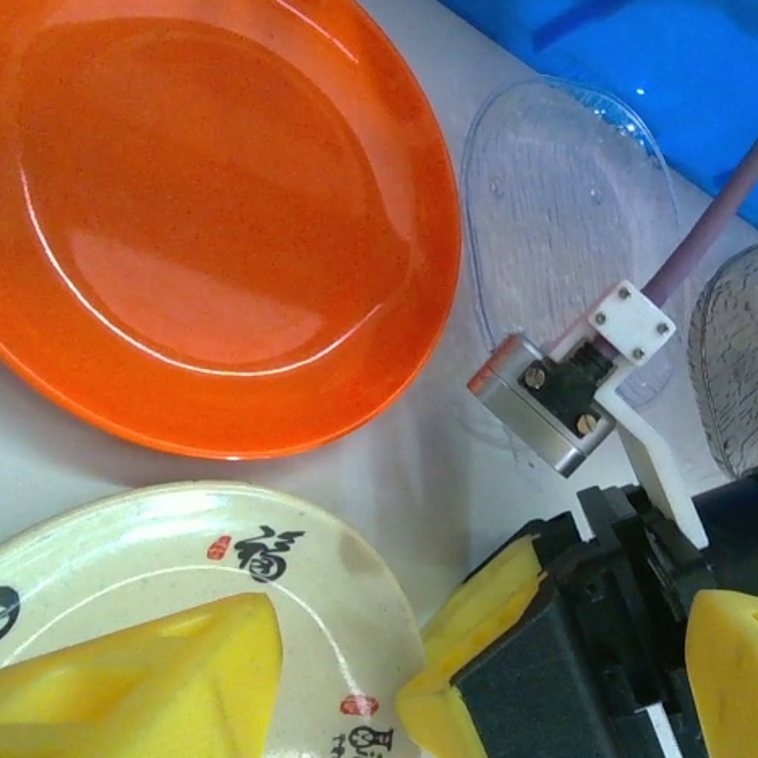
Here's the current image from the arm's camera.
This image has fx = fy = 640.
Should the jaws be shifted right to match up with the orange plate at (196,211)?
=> No
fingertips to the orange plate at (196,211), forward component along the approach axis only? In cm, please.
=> 11.1cm
